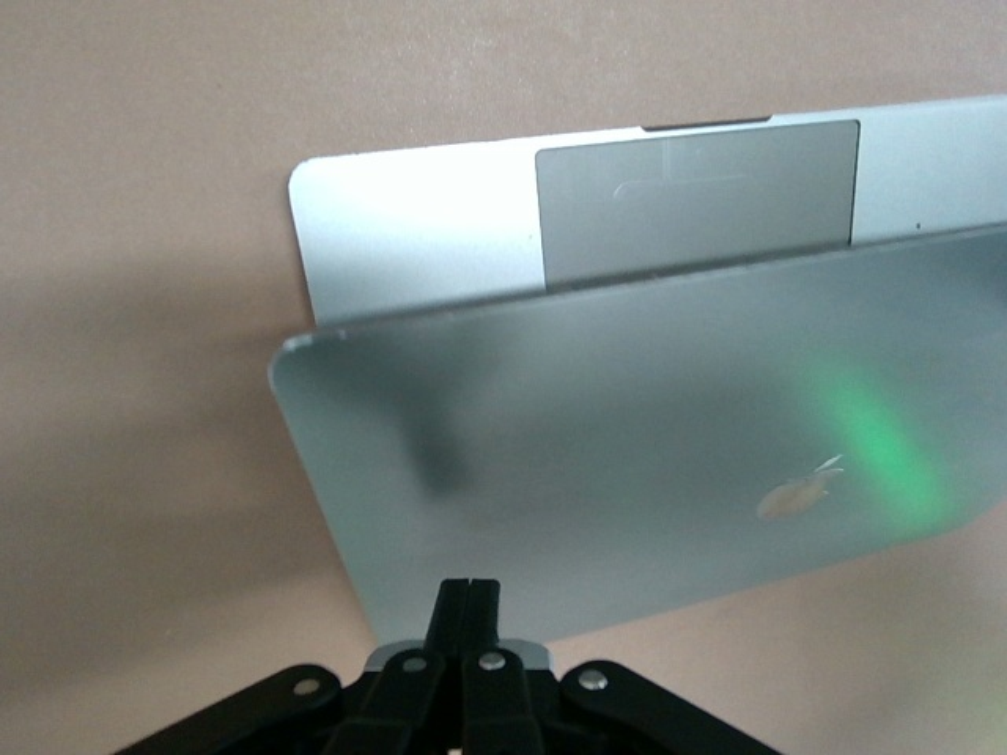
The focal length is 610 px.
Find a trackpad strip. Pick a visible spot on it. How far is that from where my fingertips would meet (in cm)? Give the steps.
Where the fingertips would meet: pixel (470, 614), depth ≈ 16.4 cm
Trackpad strip: pixel (691, 206), depth ≈ 23.2 cm
Ahead = object depth - fingertip depth = 23.2 - 16.4 = 6.8 cm
Right of the fingertips ≈ 8.0 cm
Down from the fingertips ≈ -13.0 cm
Distance = sqrt(ahead^2 + right^2 + down^2) = sqrt(6.8^2 + 8.0^2 + (-13.0)^2) = 16.7 cm
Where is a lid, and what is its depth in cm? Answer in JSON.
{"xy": [630, 456], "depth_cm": 25.2}
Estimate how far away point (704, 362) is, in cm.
24.4
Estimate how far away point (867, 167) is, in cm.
24.8
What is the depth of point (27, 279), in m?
0.192
